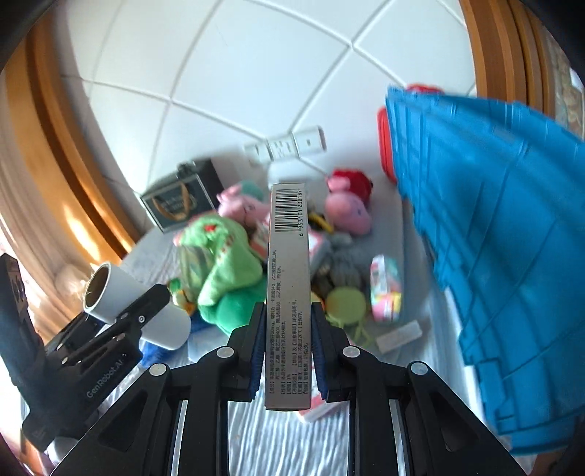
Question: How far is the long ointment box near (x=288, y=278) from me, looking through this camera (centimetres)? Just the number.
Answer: 11.5

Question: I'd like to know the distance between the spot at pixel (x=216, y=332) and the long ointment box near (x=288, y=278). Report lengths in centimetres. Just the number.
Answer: 29.8

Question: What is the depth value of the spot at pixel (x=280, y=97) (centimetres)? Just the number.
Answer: 59.1

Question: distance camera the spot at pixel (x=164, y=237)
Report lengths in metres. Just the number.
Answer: 0.593

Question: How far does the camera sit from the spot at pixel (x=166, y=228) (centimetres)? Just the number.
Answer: 63.1

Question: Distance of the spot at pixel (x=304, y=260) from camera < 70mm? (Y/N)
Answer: N.

